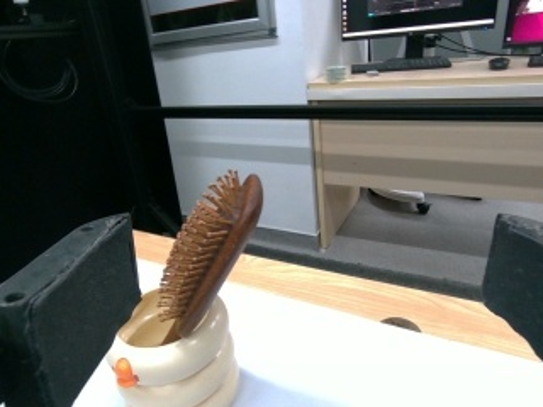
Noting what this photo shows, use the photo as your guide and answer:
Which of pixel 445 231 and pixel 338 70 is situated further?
pixel 445 231

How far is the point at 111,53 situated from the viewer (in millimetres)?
1378

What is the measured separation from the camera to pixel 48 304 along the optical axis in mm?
62

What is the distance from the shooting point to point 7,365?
6.0cm

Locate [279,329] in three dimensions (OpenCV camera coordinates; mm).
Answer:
(9, 142, 413)

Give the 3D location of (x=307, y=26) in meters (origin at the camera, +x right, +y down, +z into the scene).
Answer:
(0.132, -0.641, 1.324)

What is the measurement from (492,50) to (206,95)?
1.307 metres

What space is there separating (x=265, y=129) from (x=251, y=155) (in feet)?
0.444

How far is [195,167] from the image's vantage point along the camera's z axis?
1.781 metres

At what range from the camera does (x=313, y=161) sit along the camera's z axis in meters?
1.508

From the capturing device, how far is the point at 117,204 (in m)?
1.671

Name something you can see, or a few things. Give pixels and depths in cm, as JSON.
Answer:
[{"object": "holder", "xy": [173, 360], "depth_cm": 27.3}]

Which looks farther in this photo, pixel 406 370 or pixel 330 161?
pixel 330 161

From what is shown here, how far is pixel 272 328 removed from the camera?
417 millimetres

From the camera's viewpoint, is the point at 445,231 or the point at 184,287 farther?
the point at 445,231

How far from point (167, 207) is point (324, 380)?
53.96 inches

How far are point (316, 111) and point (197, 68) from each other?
69.0 centimetres

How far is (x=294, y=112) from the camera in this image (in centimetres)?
113.1
